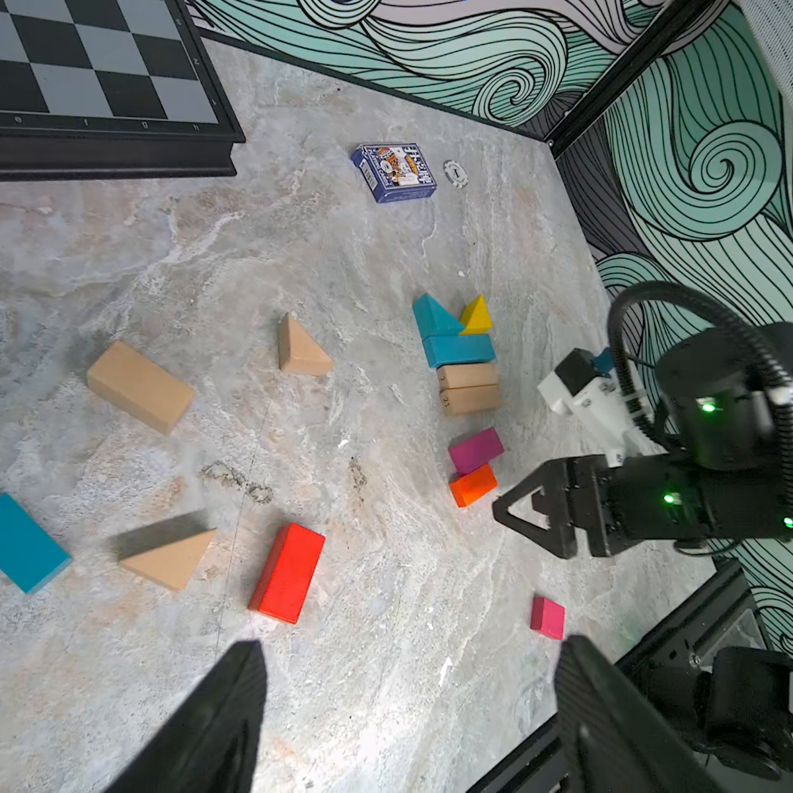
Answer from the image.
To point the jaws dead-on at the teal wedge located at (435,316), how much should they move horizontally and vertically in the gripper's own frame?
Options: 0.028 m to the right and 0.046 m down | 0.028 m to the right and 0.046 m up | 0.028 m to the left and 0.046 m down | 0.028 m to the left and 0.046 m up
0.028 m to the right and 0.046 m down
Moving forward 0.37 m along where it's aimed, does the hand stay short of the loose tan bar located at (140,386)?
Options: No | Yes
No
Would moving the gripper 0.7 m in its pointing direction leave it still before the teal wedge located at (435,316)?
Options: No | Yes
No
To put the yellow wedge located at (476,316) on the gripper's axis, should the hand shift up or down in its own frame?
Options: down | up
down
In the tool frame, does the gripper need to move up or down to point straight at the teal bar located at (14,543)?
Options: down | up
down
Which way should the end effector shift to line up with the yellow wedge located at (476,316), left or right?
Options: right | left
right
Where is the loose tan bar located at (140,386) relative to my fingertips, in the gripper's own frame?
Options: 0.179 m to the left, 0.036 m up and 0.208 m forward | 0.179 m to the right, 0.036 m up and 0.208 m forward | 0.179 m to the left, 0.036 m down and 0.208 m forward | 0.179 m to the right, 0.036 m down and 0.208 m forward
0.179 m to the left, 0.036 m down and 0.208 m forward
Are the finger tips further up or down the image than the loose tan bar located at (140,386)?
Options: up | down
down
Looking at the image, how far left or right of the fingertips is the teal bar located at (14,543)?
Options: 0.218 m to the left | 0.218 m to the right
0.218 m to the left
